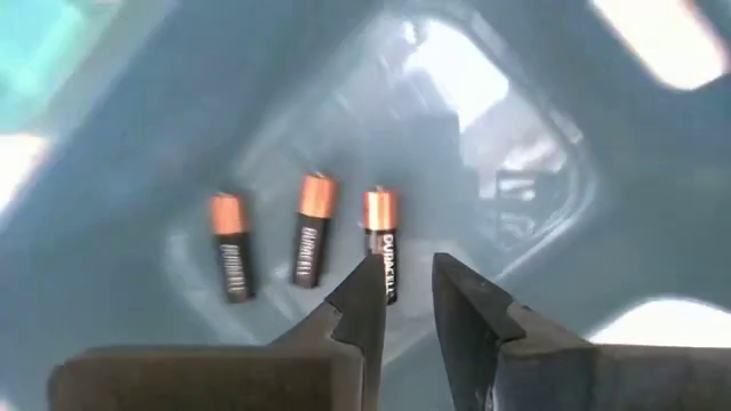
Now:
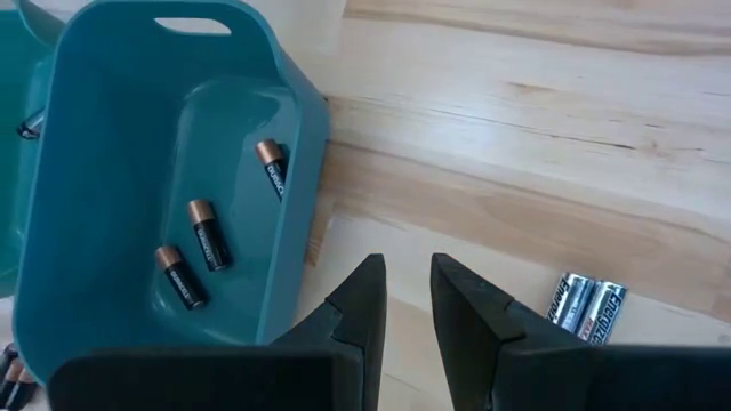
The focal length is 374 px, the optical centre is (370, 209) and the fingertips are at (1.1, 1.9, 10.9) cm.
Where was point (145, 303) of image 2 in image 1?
[163, 255]
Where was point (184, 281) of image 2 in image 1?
[242, 266]
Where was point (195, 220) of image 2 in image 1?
[305, 209]
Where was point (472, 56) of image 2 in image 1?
out of view
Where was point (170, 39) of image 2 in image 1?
out of view
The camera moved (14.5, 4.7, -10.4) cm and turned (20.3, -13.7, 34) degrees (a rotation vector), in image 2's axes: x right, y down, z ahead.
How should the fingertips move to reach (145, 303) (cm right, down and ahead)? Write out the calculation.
Match in image 1: (163, 255)
Lens distortion: small
With the camera's turn undone = (163, 255) rotated by (-20.3, 13.7, -34) degrees = (344, 480)
Parallax in x = 344 − 145 = 199 px
Pixels from centre = 344 − 370 = -26 px
Depth = (focal length × move right − pixels from centre × move ahead) ÷ parallax = (374 × 14.5 − (-26) × (-10.4)) ÷ 199 = (5423 − 270.4) ÷ 199 = 5152.6 ÷ 199 = 25.9 cm
Right of the camera = (x − centre x) × depth ÷ focal length = (145 − 370) × 25.9 ÷ 374 = -15.6 cm
Down from the camera = (y − centre y) × depth ÷ focal length = (303 − 209) × 25.9 ÷ 374 = 6.5 cm
Offset = (right, down, depth) − fingertips = (-15.6, 6.5, 25.9) − (1.1, 1.9, 10.9) = (-16.7, 4.6, 15.0) cm
Would closing now pinch that exact spot? no
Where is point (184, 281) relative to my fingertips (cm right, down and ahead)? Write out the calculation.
Match in image 1: (242, 266)
Lens distortion: small
With the camera's turn undone = (242, 266) rotated by (-20.3, 13.7, -34) degrees = (420, 449)
Parallax in x = 420 − 184 = 236 px
Pixels from centre = 420 − 370 = 50 px
Depth = (focal length × move right − pixels from centre × move ahead) ÷ parallax = (374 × 14.5 − 50 × (-10.4)) ÷ 236 = (5423 − (-520)) ÷ 236 = 5943 ÷ 236 = 25.2 cm
Right of the camera = (x − centre x) × depth ÷ focal length = (184 − 370) × 25.2 ÷ 374 = -12.5 cm
Down from the camera = (y − centre y) × depth ÷ focal length = (281 − 209) × 25.2 ÷ 374 = 4.9 cm
Offset = (right, down, depth) − fingertips = (-12.5, 4.9, 25.2) − (1.1, 1.9, 10.9) = (-13.6, 3.0, 14.3) cm
Would closing now pinch that exact spot? no
